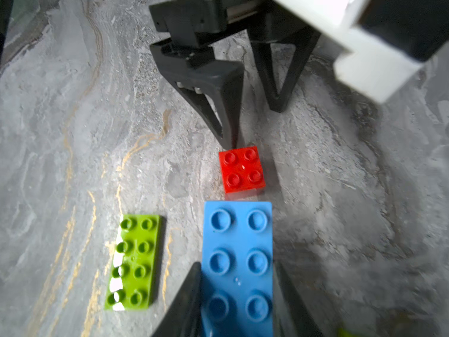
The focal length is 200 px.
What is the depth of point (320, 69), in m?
0.237
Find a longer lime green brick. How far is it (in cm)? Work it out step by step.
Position in the image: (133, 273)
Edges: (113, 260), (155, 264)
Span in the image = sqrt((155 - 113)^2 + (264 - 260)^2) = 42 px
Physical span: about 3.3 cm
Distance = focal length * physical span / span in the image = 200 * 3.3 / 42 = 15.7 cm
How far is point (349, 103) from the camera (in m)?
0.225
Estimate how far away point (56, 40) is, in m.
0.226
